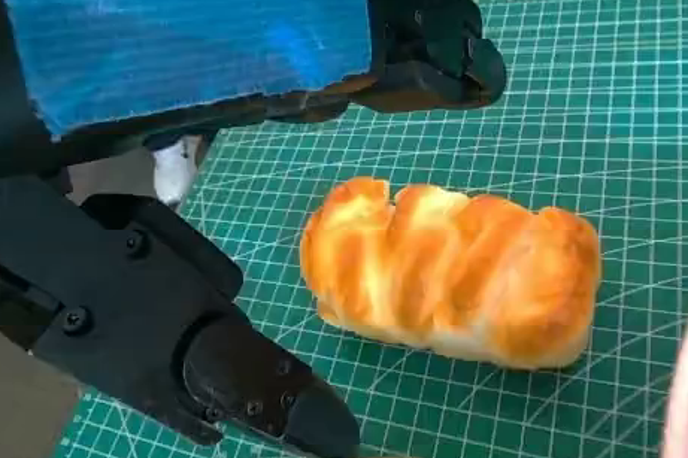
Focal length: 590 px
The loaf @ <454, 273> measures 5.9 cm across.
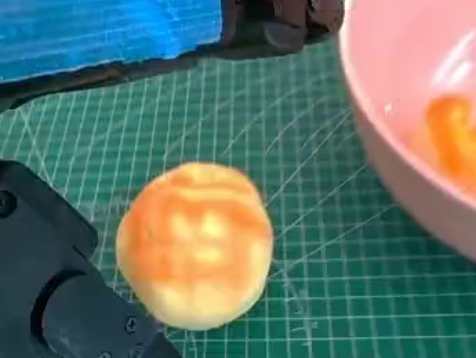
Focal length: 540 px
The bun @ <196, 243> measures 7.2 cm across.
